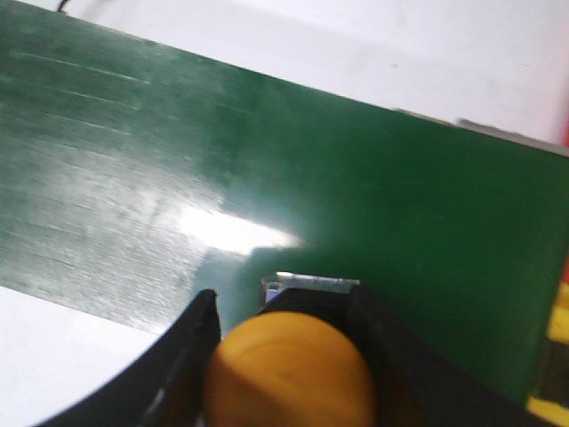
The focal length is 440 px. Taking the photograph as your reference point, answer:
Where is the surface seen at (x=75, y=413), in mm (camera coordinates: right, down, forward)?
(-30, 31, 64)

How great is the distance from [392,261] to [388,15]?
19.0 cm

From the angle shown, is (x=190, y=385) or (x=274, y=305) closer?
(x=190, y=385)

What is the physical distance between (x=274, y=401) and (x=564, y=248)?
202 millimetres

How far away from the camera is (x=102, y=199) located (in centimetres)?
22.6

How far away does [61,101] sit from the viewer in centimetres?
23.4

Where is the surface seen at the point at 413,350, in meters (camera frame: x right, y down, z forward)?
(0.024, 0.027, 0.081)

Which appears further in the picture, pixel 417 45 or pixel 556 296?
pixel 417 45

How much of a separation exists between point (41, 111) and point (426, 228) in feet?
0.688

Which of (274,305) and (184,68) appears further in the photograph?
(184,68)

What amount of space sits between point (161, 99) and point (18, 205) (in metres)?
0.092

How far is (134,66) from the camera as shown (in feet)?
0.771

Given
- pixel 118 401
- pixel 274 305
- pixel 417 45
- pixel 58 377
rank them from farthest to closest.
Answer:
1. pixel 417 45
2. pixel 58 377
3. pixel 274 305
4. pixel 118 401

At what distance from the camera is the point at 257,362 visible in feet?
0.278

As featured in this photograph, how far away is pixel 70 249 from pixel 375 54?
23.2 centimetres

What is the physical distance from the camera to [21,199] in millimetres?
229

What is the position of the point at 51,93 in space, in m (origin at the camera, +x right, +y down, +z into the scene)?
(-0.123, -0.058, 0.235)

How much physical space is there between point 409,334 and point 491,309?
0.503ft

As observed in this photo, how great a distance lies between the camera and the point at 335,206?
0.224 meters

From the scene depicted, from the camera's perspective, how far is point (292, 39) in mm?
313

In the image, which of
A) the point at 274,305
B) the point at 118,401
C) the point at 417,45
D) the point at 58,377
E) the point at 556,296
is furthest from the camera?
the point at 417,45

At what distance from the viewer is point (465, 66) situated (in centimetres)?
30.8

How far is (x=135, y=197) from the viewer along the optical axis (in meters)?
0.226
